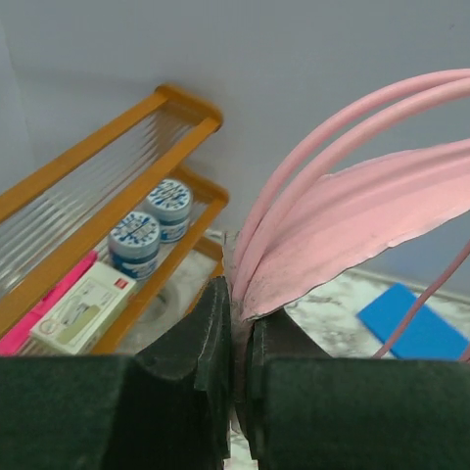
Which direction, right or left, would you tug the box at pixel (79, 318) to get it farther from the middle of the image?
left
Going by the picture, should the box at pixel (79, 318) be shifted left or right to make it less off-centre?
right
